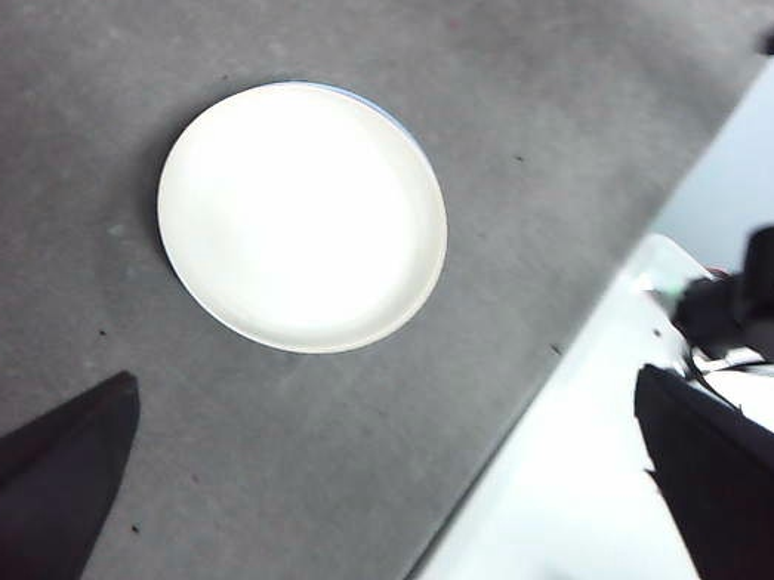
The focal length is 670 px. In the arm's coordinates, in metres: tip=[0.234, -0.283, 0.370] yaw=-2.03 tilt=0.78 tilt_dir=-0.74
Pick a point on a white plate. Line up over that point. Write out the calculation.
White plate: at (301, 215)
Going straight down, the gripper lands at: (253, 466)
Gap right in the image: about 0.021 m
Gap up in the image: about 0.173 m
Image right, in the arm's axes = (cos(yaw), sin(yaw)) = (cos(-2.03), sin(-2.03)) = (-0.443, -0.896)
Image up, in the arm's axes = (-sin(yaw), cos(yaw)) = (0.896, -0.443)
Move = gap right * image right + gap up * image up = 0.021 * (-0.443, -0.896) + 0.173 * (0.896, -0.443) = (0.146, -0.095) m
Target = tip + move = (0.234, -0.283) + (0.146, -0.095) = (0.380, -0.378) m
Distance to move = sqrt(0.146^2 + (-0.095)^2) = 0.174 m
Lined up before moving (within 0.02 m)? 0.174 >= 0.02, so no
